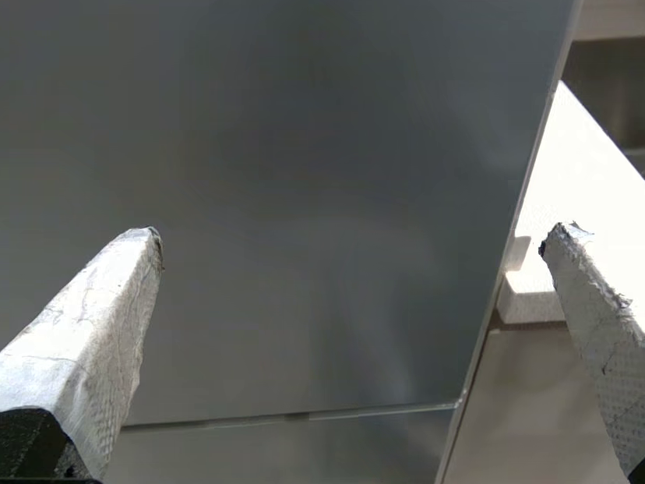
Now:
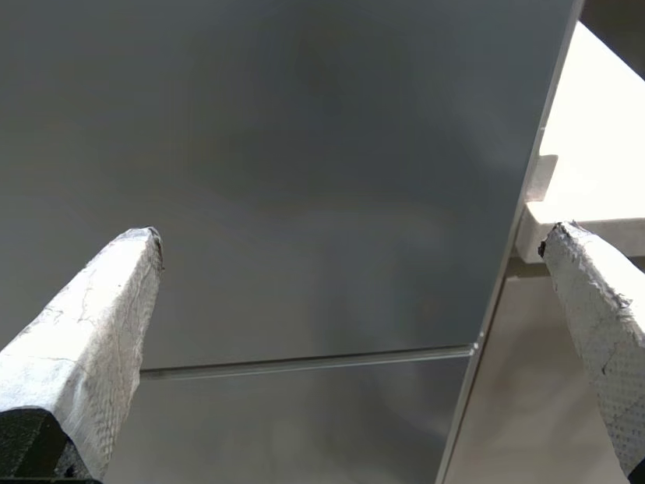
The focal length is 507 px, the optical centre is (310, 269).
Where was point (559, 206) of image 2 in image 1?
[532, 275]
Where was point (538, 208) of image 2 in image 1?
[515, 278]
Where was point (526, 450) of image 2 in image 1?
[510, 469]
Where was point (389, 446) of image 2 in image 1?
[384, 474]
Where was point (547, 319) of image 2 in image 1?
[525, 363]
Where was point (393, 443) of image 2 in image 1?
[389, 472]
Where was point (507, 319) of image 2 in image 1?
[489, 364]
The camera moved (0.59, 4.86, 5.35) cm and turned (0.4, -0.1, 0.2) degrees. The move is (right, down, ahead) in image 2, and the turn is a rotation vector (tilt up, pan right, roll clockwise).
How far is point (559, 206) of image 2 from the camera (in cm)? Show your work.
In image 1: (532, 275)
Lens distortion: small
With the camera's turn undone = (532, 275) rotated by (-0.4, 0.1, -0.2) degrees = (533, 278)
Parallax in y = 278 - 206 = 72 px
Pixels from centre = 278 - 269 = 9 px
Depth = (focal length · move down - pixels from centre · move ahead) / parallax = (507 · 4.86 - 9 · 5.35) / 72 = (2464.02 - 48.15) / 72 = 2415.87 / 72 = 33.6 cm
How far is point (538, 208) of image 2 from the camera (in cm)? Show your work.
In image 1: (515, 278)
Lens distortion: small
With the camera's turn undone = (515, 278) rotated by (-0.4, 0.1, -0.2) degrees = (516, 281)
Parallax in y = 281 - 208 = 73 px
Pixels from centre = 281 - 269 = 12 px
Depth = (focal length · move down - pixels from centre · move ahead) / parallax = (507 · 4.86 - 12 · 5.35) / 73 = (2464.02 - 64.2) / 73 = 2399.82 / 73 = 32.9 cm
